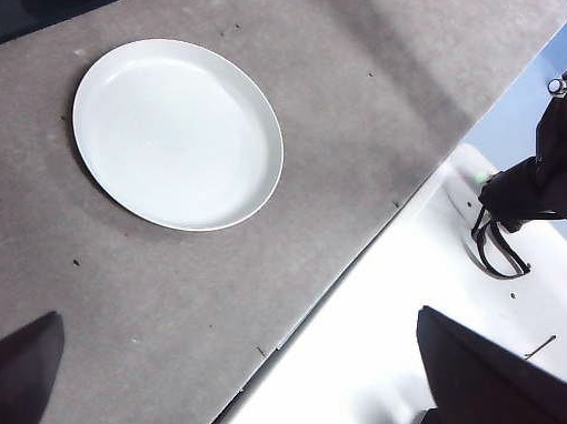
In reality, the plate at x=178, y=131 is 19 centimeters wide.
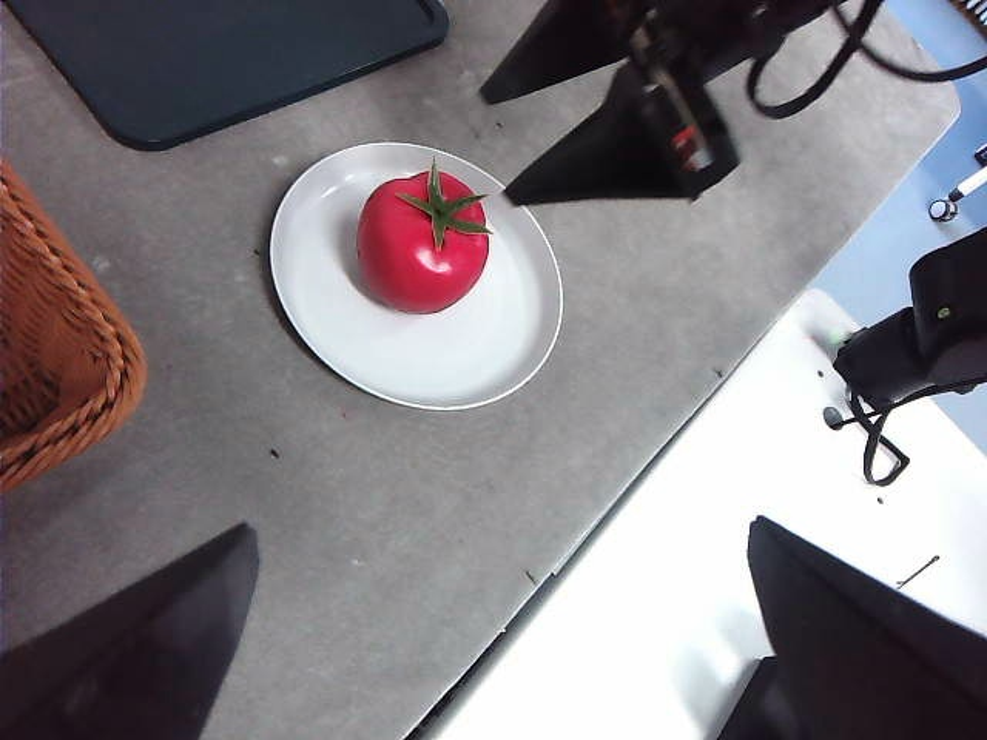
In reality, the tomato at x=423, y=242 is 8 centimeters wide.
